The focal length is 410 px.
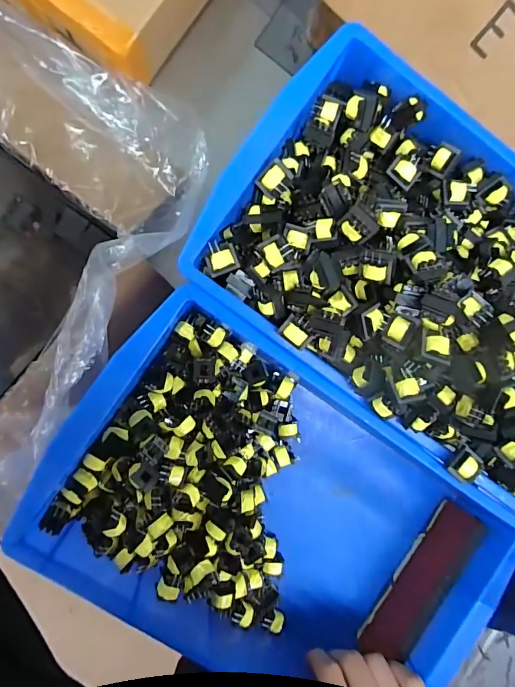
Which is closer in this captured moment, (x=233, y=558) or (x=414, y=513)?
(x=233, y=558)

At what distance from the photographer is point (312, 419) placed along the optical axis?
1.337 feet

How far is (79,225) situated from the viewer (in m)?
0.359

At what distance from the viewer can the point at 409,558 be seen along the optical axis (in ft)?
1.347

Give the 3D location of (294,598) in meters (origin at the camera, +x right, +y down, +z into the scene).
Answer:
(0.035, 0.245, 0.400)

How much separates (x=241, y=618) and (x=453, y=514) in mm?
221

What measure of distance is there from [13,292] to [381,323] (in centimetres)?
31.6

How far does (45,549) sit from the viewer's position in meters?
0.304

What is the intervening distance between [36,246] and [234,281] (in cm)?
18.5

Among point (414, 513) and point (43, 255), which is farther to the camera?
point (414, 513)

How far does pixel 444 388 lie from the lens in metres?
0.309

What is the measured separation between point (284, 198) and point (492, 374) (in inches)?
8.10

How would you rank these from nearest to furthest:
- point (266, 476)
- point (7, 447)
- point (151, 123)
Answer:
point (7, 447) → point (151, 123) → point (266, 476)

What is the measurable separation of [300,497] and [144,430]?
17.4 centimetres

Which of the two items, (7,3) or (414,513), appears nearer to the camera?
(7,3)

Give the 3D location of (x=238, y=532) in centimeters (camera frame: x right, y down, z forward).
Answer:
(-1.7, 16.2, 35.6)

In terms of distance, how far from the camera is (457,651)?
13.39 inches

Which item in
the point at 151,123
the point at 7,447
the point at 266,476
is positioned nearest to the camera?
the point at 7,447

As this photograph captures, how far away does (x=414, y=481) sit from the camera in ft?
1.385

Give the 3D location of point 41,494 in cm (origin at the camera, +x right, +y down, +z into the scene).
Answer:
(-15.4, 10.8, 29.6)

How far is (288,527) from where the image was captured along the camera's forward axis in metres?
0.407

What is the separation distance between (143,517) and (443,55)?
0.435 metres

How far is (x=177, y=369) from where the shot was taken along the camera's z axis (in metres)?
0.353
